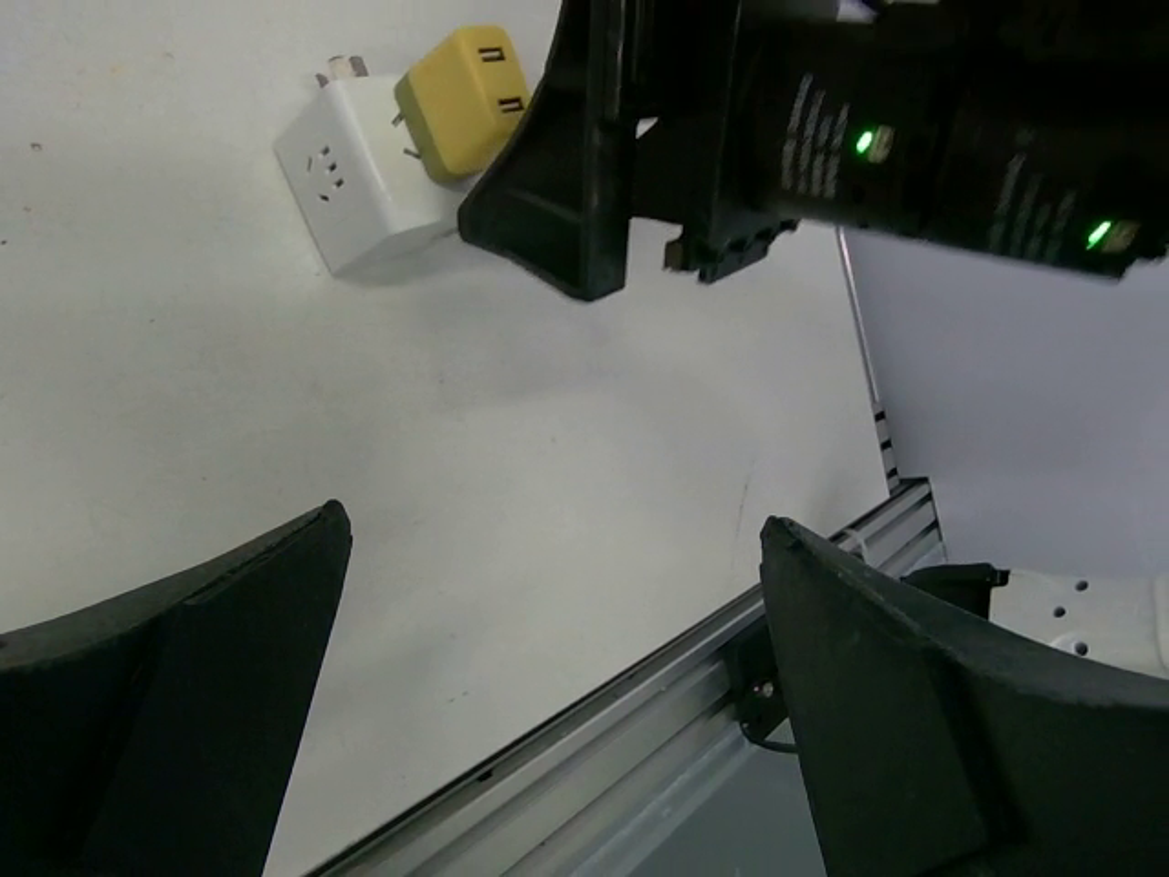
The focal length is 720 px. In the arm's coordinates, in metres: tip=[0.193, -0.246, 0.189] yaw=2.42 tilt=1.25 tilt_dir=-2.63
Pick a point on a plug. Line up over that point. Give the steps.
Plug: pixel (464, 95)
Going straight down, the gripper lands at: (238, 559)
Error right in the picture ≈ 0.022 m
Error up in the picture ≈ 0.160 m
Picture right, in the arm's axes = (cos(yaw), sin(yaw)) = (cos(2.42), sin(2.42)) = (-0.751, 0.661)
Picture up, in the arm's axes = (-sin(yaw), cos(yaw)) = (-0.661, -0.751)
Move = error right · picture right + error up · picture up = 0.022 · (-0.751, 0.661) + 0.160 · (-0.661, -0.751) = (-0.122, -0.106) m
New position = tip + move = (0.193, -0.246) + (-0.122, -0.106) = (0.071, -0.352) m
Length of the move = √((-0.122)² + (-0.106)²) = 0.162 m
Lined up already (within 0.02 m)? 0.162 ≥ 0.02, so no
